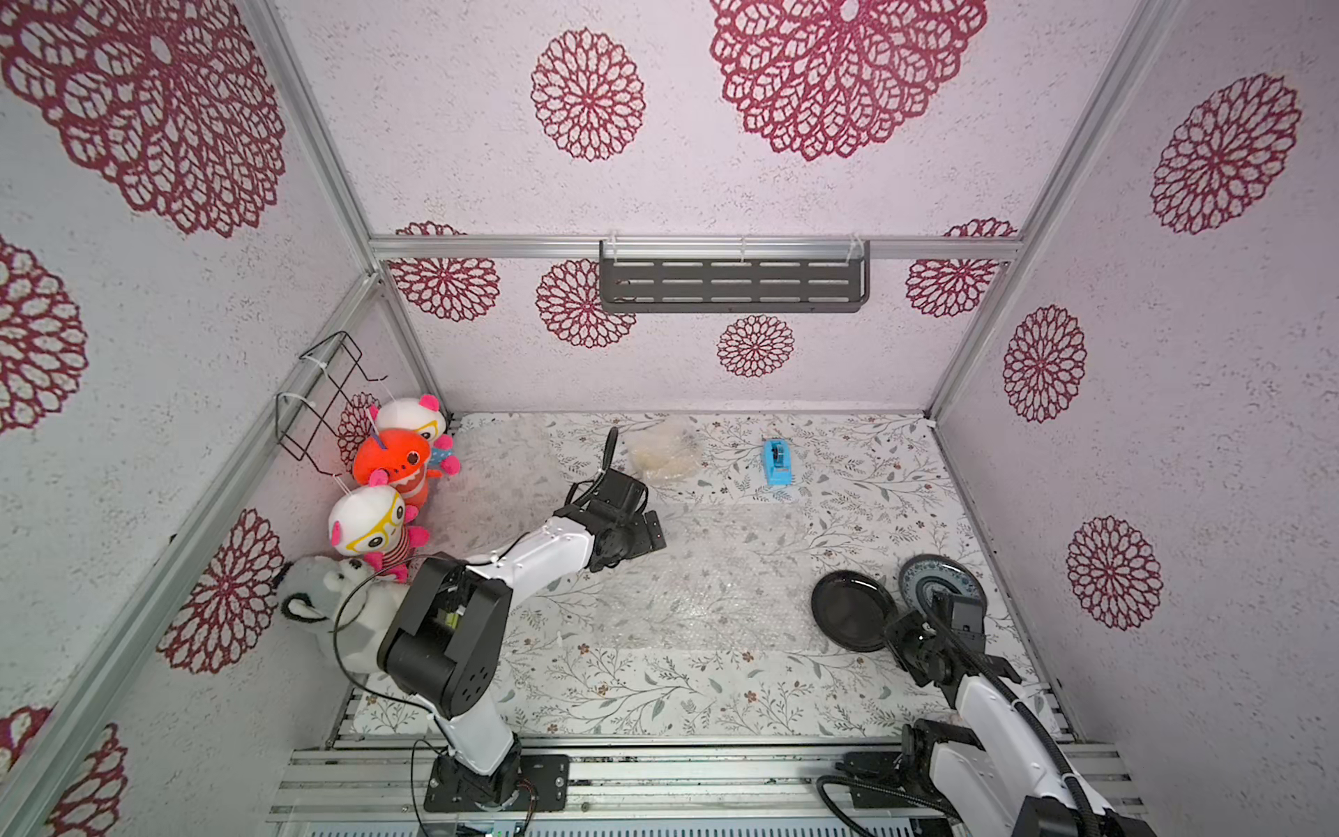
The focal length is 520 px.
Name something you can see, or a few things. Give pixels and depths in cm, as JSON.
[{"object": "cream plate with black flowers", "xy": [662, 448], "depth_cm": 111.7}, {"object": "red monster plush toy", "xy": [410, 476], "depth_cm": 92.9}, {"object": "white plush with blue dots", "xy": [423, 413], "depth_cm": 95.8}, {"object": "blue tape dispenser", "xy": [777, 451], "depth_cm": 110.9}]
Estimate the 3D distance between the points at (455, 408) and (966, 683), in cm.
116.2
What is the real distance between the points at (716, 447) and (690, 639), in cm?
45.6
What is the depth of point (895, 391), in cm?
125.0
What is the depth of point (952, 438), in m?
1.238
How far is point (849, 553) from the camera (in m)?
1.006
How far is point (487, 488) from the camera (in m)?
1.102
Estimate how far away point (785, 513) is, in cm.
106.2
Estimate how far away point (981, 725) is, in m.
0.564
